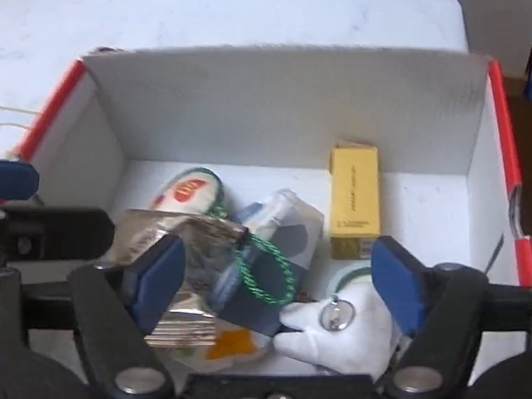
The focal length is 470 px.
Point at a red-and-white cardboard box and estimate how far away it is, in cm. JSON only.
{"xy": [260, 116], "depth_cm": 32.7}
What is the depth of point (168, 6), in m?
0.56
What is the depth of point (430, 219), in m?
0.31
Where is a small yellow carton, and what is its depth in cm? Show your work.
Position in the image: (355, 224)
Opposite edges: (331, 200), (379, 200)
Apparent size = 379 - 331 = 48 px
Physical size ≈ 3.0 cm
Depth = focal length * physical size / apparent size = 470 * 3.0 / 48 = 29.4 cm
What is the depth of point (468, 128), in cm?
29.8
